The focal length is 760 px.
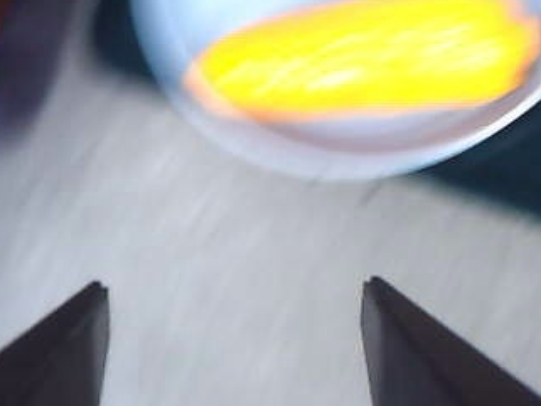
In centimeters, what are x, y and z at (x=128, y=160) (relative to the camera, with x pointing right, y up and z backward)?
(-6.9, 2.1, -37.0)

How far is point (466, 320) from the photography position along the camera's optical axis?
0.313 meters

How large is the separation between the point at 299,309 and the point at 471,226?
81mm

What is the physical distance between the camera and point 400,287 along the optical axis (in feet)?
1.058

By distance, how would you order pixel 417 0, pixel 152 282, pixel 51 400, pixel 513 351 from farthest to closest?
pixel 152 282
pixel 513 351
pixel 417 0
pixel 51 400

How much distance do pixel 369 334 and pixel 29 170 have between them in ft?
1.023

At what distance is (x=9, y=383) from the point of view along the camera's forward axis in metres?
0.088

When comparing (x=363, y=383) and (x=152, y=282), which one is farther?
(x=152, y=282)

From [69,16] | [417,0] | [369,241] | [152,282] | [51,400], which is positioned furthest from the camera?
[69,16]

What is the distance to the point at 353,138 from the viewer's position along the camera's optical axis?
1.045 ft

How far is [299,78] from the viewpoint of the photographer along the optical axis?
294 millimetres

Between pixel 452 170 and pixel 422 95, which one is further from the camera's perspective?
pixel 452 170

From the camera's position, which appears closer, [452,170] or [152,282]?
[452,170]

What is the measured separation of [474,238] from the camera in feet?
1.025

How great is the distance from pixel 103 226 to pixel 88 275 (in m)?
0.025

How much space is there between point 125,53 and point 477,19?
178 mm

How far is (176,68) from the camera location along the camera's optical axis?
0.337 meters

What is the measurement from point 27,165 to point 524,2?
9.92 inches

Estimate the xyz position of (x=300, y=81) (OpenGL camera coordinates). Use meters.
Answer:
(0.012, 0.047, -0.294)

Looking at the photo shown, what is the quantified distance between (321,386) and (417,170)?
10.0 cm

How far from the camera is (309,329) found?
1.100 feet

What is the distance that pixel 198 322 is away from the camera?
353mm

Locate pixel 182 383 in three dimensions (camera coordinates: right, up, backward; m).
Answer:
(-0.040, -0.081, -0.355)
